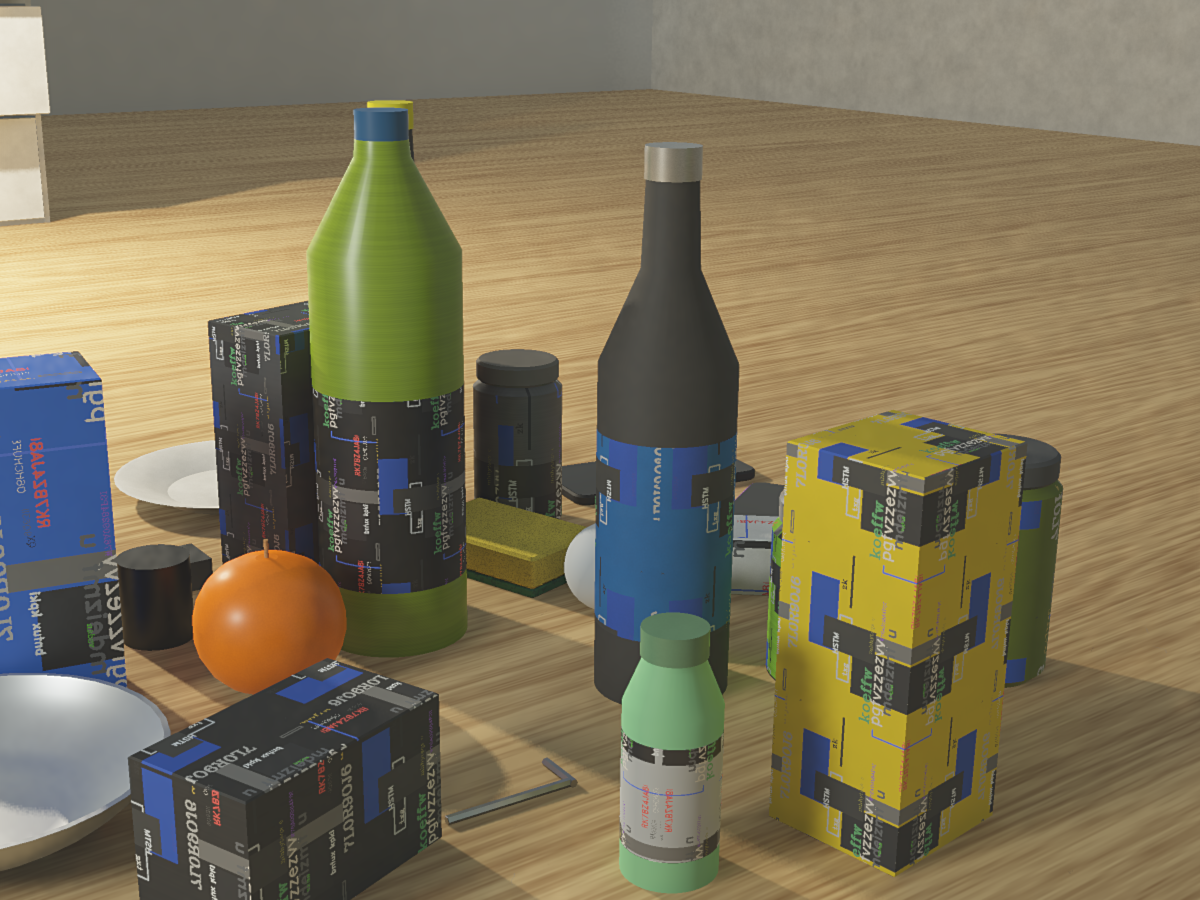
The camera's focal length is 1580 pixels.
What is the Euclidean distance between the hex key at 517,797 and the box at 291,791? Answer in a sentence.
The Euclidean distance from the hex key at 517,797 to the box at 291,791 measures 154 millimetres.

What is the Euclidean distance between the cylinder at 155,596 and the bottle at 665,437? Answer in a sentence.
The Euclidean distance from the cylinder at 155,596 to the bottle at 665,437 measures 324 millimetres.

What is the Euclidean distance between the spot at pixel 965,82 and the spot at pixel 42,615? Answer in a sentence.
The Euclidean distance from the spot at pixel 965,82 to the spot at pixel 42,615 measures 3869 millimetres.

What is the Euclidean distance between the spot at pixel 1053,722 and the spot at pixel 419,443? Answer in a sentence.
The Euclidean distance from the spot at pixel 1053,722 to the spot at pixel 419,443 measures 381 millimetres.

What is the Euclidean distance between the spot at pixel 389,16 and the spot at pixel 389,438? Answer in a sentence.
The Euclidean distance from the spot at pixel 389,16 to the spot at pixel 389,438 measures 4071 millimetres.

